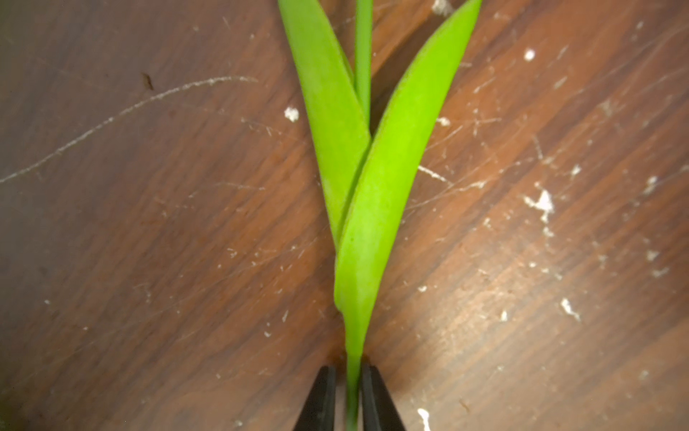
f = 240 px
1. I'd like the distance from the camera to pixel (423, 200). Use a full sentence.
Pixel (423, 200) appears at a camera distance of 3.4 inches.
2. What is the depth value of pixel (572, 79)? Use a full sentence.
Seen from the camera, pixel (572, 79) lies at a depth of 3.1 inches.
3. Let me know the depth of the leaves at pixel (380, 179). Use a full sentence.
The leaves at pixel (380, 179) appears at a camera distance of 2.9 inches.
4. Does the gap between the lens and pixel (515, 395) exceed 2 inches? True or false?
true
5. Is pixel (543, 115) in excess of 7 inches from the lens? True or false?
false
